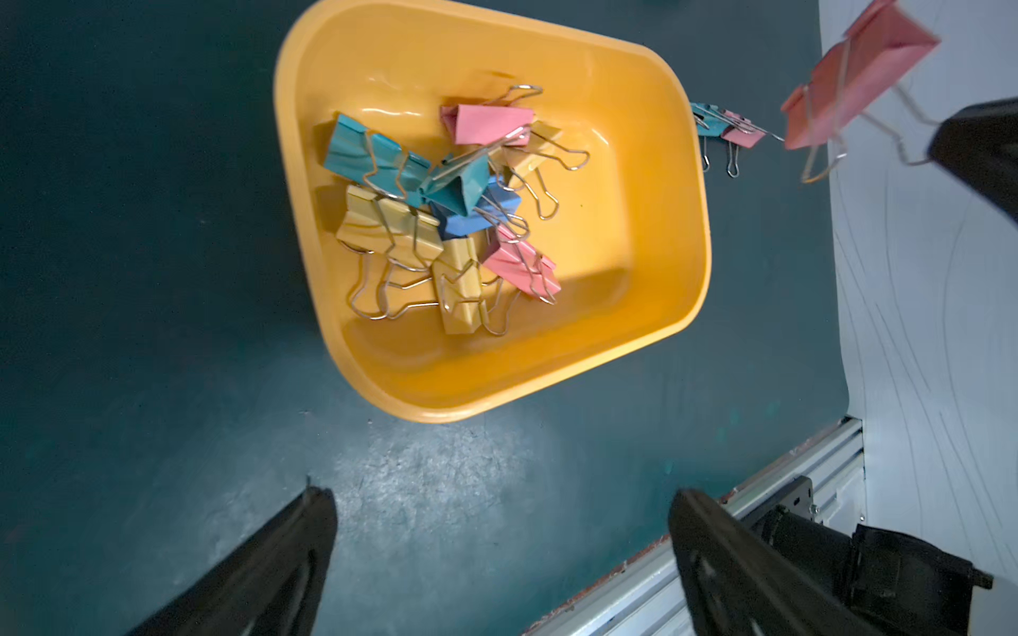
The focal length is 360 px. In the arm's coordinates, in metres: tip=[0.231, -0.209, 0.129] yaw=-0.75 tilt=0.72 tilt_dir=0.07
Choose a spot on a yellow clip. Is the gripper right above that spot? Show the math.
Yellow clip: pixel (362, 230)
Where the gripper would land: (394, 413)
Error right in the image ≈ -0.022 m
Error up in the image ≈ 0.088 m
Image right, in the arm's axes = (cos(yaw), sin(yaw)) = (cos(-0.75), sin(-0.75)) = (0.732, -0.682)
Image up, in the arm's axes = (-sin(yaw), cos(yaw)) = (0.682, 0.732)
Move = error right * image right + error up * image up = -0.022 * (0.732, -0.682) + 0.088 * (0.682, 0.732) = (0.044, 0.079) m
New position = tip + move = (0.231, -0.209) + (0.044, 0.079) = (0.275, -0.130) m
Distance to move = sqrt(0.044^2 + 0.079^2) = 0.090 m
Lined up (within 0.02 m)? 0.090 >= 0.02, so no
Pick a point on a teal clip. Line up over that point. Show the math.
Teal clip: pixel (348, 160)
Where the gripper would land: (394, 413)
Error right in the image ≈ -0.028 m
Error up in the image ≈ 0.121 m
Image right, in the arm's axes = (cos(yaw), sin(yaw)) = (cos(-0.75), sin(-0.75)) = (0.732, -0.682)
Image up, in the arm's axes = (-sin(yaw), cos(yaw)) = (0.682, 0.732)
Move = error right * image right + error up * image up = -0.028 * (0.732, -0.682) + 0.121 * (0.682, 0.732) = (0.062, 0.108) m
New position = tip + move = (0.231, -0.209) + (0.062, 0.108) = (0.293, -0.101) m
Distance to move = sqrt(0.062^2 + 0.108^2) = 0.125 m
Lined up before moving (within 0.02 m)? 0.125 >= 0.02, so no
